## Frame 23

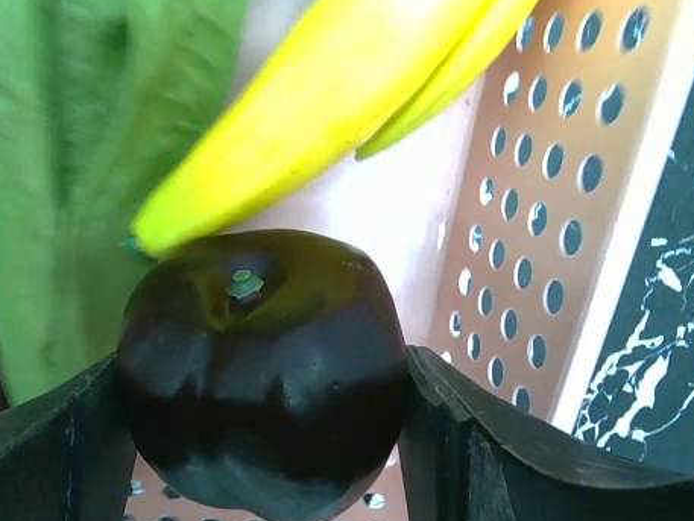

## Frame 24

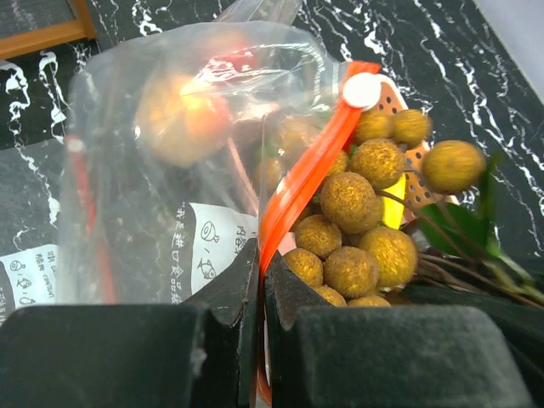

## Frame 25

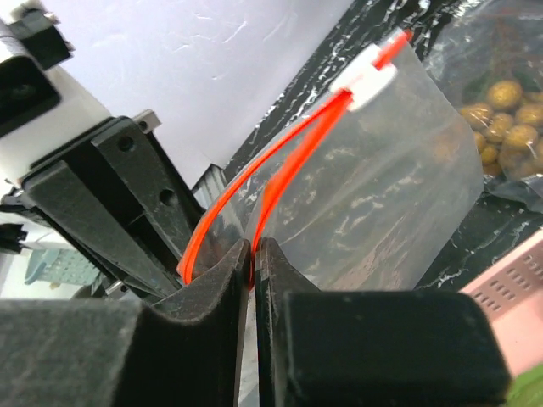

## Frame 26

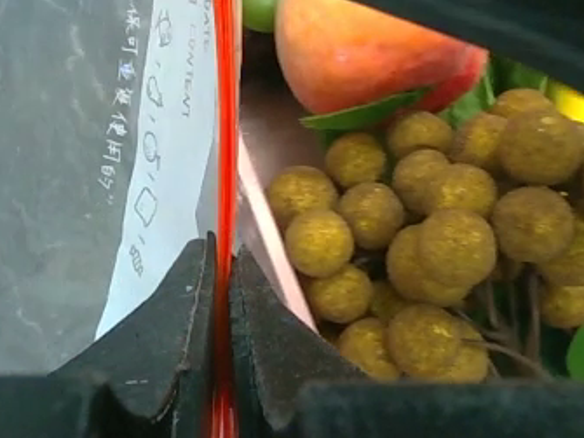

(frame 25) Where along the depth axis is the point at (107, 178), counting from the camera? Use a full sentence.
In camera coordinates, the point at (107, 178) has a depth of 6.6in.
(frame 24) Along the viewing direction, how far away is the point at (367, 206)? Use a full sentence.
The point at (367, 206) lies at roughly 5.5in from the camera.
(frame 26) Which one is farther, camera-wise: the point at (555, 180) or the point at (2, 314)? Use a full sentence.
Comparing the point at (555, 180) with the point at (2, 314), the object at greater depth is the point at (2, 314).
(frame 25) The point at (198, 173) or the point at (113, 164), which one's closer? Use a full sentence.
In the depth comparison of the point at (113, 164) and the point at (198, 173), the closer one is the point at (113, 164).
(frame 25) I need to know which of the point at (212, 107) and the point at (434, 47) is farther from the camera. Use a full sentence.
As for the point at (212, 107) and the point at (434, 47), the farther away is the point at (212, 107).
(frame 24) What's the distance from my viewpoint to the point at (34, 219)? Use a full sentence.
Looking through the camera, the point at (34, 219) is about 13.4in away.
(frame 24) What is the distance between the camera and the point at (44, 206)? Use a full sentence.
The image puts the point at (44, 206) at a depth of 13.6in.
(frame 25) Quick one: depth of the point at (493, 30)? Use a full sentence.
The point at (493, 30) has a depth from the camera of 13.9in.
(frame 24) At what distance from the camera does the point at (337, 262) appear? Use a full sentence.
The camera sees the point at (337, 262) at a depth of 5.4in.
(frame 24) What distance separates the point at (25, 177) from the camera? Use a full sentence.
Looking through the camera, the point at (25, 177) is about 13.7in away.
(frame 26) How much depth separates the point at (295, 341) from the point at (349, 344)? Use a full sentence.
Along the viewing axis, the point at (349, 344) lies beyond the point at (295, 341) by 4.9in.
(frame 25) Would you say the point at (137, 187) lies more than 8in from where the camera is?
no
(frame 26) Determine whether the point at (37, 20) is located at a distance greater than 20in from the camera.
no
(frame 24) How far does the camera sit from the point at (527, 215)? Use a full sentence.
The point at (527, 215) appears at a camera distance of 18.7in.
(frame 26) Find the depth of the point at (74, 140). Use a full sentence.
Along the camera's viewing axis, the point at (74, 140) is 11.5in out.
